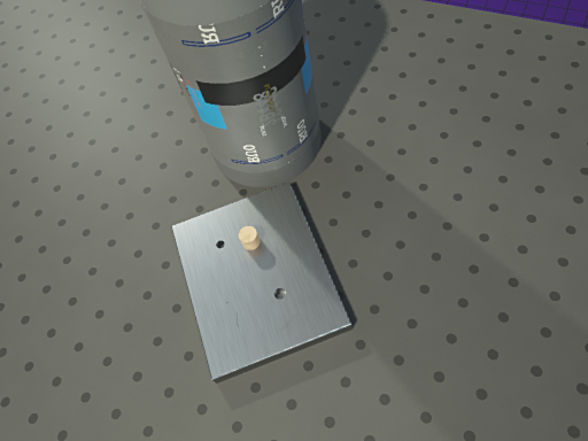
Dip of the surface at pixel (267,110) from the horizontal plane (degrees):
90
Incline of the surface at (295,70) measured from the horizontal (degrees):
90
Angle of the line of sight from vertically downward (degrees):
30
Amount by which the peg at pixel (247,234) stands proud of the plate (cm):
1
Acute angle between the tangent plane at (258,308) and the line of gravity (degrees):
90
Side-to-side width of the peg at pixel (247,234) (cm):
1
